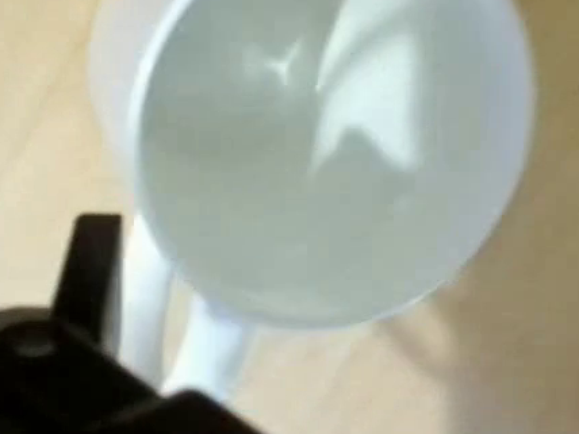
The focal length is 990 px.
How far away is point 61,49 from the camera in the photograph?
28.4cm

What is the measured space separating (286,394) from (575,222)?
12.0cm

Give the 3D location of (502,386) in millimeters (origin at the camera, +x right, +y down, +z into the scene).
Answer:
(78, 62, 377)

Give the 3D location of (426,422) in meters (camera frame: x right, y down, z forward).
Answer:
(0.049, 0.074, 0.371)

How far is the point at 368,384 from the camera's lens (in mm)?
357

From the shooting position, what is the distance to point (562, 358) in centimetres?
38.2

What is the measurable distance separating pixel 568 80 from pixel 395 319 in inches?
3.99

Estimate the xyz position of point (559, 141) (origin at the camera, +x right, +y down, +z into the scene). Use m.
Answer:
(0.093, -0.027, 0.350)

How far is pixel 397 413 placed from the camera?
36.5 centimetres

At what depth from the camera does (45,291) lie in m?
0.306

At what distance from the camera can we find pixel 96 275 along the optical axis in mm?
132

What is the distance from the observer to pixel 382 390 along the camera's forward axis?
35.9 centimetres

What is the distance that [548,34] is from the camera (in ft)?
1.099

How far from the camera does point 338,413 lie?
0.357m
